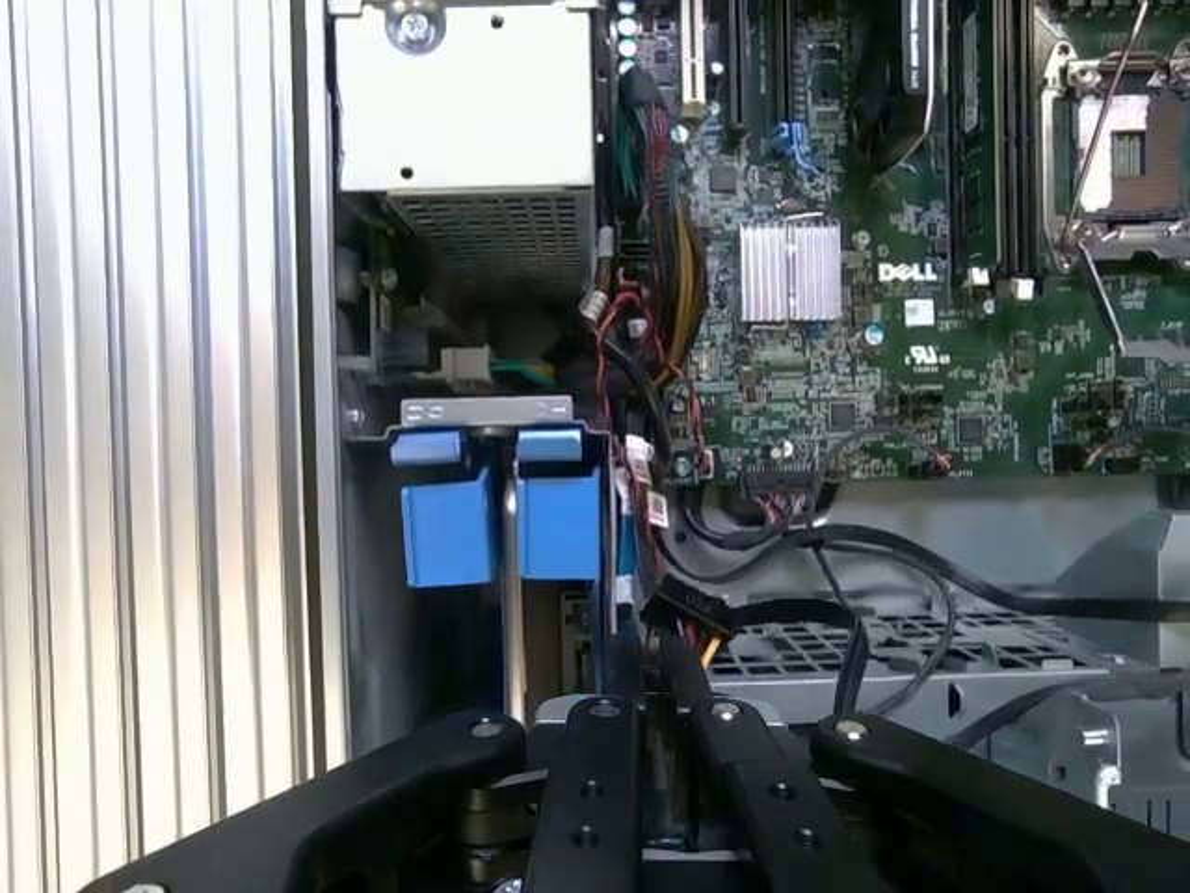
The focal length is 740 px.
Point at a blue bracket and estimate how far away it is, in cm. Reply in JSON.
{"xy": [560, 519], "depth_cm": 19.1}
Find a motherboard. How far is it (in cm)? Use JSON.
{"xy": [919, 274], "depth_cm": 32.7}
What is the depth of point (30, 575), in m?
0.348
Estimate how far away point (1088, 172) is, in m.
0.324
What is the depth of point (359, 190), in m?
0.180
